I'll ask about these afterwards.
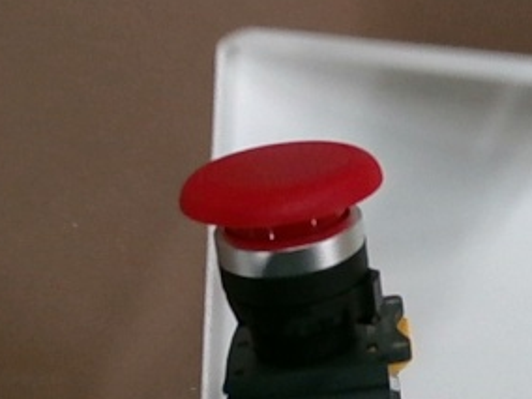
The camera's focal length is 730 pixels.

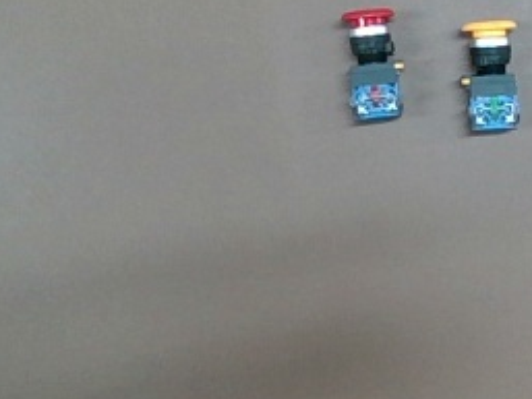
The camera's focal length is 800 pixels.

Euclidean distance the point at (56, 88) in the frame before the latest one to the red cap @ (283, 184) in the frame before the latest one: 26 centimeters.
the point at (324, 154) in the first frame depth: 15 centimeters.
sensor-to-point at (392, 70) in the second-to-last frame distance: 22 centimeters.
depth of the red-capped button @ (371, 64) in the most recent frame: 56 centimeters.
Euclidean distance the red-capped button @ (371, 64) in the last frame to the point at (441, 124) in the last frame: 7 centimeters.
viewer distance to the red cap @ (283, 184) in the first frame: 13 centimeters.
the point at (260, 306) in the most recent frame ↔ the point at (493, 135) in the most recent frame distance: 22 centimeters.
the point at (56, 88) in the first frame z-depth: 36 centimeters.
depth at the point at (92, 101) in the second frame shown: 63 centimeters.
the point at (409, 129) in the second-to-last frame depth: 23 centimeters.
